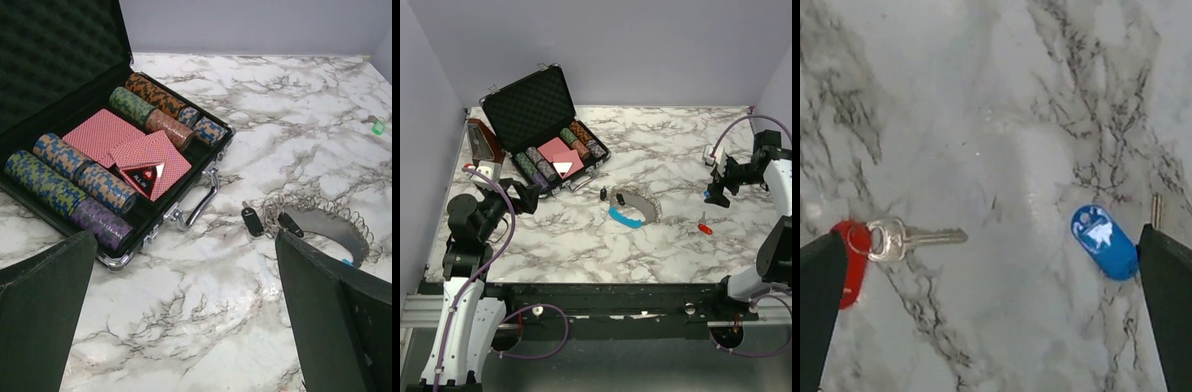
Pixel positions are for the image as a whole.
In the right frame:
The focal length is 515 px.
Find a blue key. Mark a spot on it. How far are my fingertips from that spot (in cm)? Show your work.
Where the fingertips would meet: at (990, 244), depth ≈ 14.9 cm
Blue key: at (1102, 242), depth ≈ 28.3 cm
Forward = object depth - fingertip depth = 28.3 - 14.9 = 13.4 cm
Right of the fingertips ≈ 5.6 cm
Down from the fingertips ≈ 1.7 cm
Total distance = √(forward² + right² + down²) = √(13.4² + 5.6² + 1.7²) = 14.6 cm
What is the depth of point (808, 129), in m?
0.262
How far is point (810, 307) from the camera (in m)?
0.123
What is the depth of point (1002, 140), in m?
0.274
